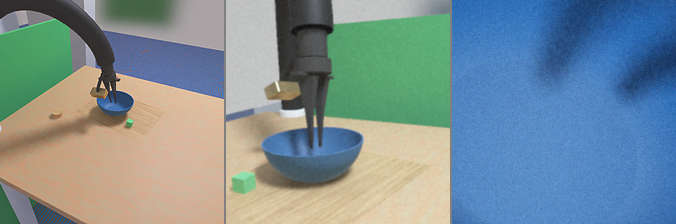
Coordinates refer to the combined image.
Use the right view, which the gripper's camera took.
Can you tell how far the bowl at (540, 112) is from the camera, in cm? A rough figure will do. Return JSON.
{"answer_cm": 14}
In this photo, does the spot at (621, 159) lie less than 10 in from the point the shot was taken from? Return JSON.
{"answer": true}
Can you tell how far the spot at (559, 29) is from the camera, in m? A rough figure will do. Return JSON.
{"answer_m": 0.12}
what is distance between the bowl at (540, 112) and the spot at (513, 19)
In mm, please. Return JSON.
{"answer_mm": 32}
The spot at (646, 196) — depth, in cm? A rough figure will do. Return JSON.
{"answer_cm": 15}
